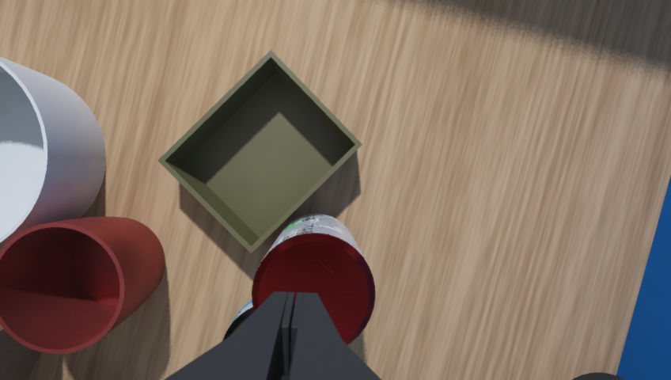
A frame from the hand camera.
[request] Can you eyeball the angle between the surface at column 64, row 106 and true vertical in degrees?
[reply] 1°.
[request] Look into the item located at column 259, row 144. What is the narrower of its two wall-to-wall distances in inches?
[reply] 3.4 in.
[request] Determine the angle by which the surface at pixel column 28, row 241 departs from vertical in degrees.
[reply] 0°.
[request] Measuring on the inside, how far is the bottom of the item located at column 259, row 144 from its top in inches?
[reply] 1.6 in.
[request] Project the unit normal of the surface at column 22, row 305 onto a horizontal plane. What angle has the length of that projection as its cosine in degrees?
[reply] 1°.
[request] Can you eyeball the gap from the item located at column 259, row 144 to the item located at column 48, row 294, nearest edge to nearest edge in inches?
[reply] 2.0 in.
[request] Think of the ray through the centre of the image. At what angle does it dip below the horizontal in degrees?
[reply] 87°.
